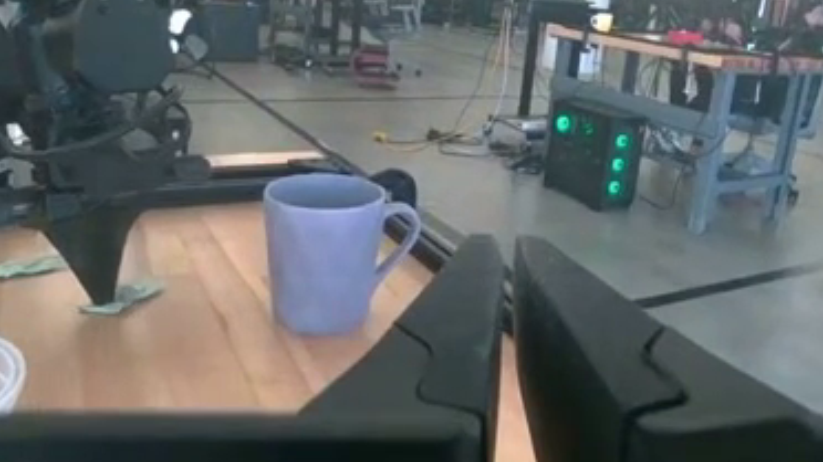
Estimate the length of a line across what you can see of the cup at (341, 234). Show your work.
Real span ≈ 12.0 cm
Endpoints: (341, 175), (341, 332)
Span in the image = 332 − 175 = 157 px
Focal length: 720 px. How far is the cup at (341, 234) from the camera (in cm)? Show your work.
Distance from the camera = focal length × real span / span in the image = 720 × 12.0 / 157 = 55.0 cm
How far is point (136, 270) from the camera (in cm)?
59.5
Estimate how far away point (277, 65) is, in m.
5.63
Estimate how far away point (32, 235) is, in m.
0.65
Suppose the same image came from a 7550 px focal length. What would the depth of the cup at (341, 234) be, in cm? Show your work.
Distance from the camera = focal length × real span / span in the image = 7550 × 12.0 / 157 = 577.1 cm
